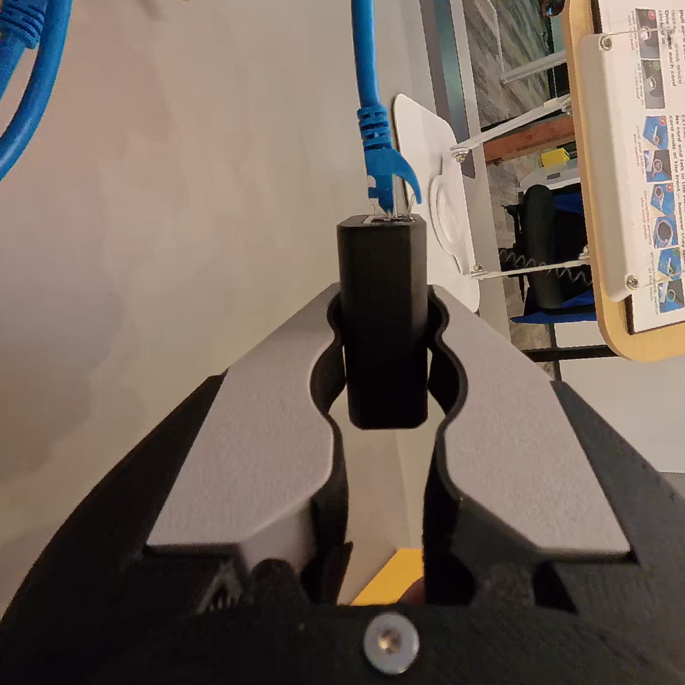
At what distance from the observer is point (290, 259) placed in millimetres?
279

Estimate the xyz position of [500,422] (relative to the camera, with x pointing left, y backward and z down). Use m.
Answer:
(-0.030, -0.081, 0.015)

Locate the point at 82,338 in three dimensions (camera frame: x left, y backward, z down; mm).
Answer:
(95, -181, -2)

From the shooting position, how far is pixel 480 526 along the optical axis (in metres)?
0.067

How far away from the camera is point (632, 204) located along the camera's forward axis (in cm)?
35.7

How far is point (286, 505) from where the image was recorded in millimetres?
70

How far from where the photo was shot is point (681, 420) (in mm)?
3902

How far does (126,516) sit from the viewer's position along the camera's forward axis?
0.232 ft

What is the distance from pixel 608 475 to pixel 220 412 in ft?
0.226

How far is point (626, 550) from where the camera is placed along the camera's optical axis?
0.060m

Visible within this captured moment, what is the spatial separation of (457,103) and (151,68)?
47.1cm

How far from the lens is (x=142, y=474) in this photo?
77 millimetres

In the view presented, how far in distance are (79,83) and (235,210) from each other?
0.081m

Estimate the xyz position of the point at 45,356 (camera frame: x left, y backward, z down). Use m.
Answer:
(0.102, -0.170, 0.004)

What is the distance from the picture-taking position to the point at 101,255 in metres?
0.188
